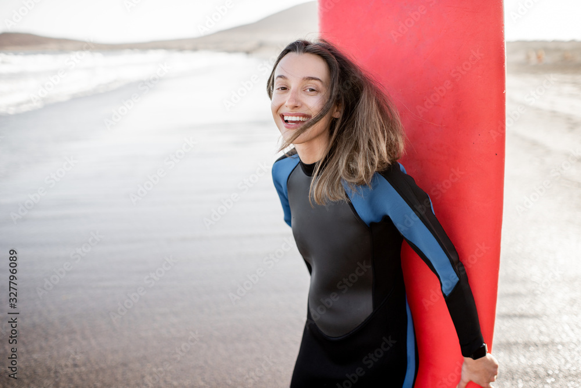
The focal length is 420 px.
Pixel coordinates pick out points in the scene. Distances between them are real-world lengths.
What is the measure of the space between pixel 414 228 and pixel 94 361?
2.21 meters

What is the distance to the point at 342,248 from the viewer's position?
1.34 m

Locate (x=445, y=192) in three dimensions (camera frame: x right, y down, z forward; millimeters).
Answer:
(511, -4, 1377)

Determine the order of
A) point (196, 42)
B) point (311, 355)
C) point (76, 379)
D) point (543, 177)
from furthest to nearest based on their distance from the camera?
point (196, 42) > point (543, 177) > point (76, 379) > point (311, 355)

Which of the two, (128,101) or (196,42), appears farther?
(196,42)

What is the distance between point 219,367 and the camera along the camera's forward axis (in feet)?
7.98

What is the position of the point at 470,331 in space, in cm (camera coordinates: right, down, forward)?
(51, 39, 118)

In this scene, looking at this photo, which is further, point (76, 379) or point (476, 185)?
point (76, 379)

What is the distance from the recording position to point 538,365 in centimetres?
234

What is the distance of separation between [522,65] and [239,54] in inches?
940

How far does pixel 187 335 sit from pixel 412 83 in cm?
211

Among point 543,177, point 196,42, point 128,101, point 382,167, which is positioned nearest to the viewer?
point 382,167

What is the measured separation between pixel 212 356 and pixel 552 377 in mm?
1888

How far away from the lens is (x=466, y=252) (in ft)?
4.42

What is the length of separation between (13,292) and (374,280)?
310 centimetres

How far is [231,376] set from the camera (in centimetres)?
236

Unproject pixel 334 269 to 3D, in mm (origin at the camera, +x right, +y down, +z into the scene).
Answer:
(147, 249, 1381)

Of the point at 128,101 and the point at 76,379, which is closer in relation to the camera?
the point at 76,379

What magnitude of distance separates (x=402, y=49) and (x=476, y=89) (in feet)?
0.94

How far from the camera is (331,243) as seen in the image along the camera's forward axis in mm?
1365

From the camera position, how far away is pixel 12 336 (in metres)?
2.71

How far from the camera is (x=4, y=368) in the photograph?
2.43m

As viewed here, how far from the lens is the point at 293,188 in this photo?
1.53 m
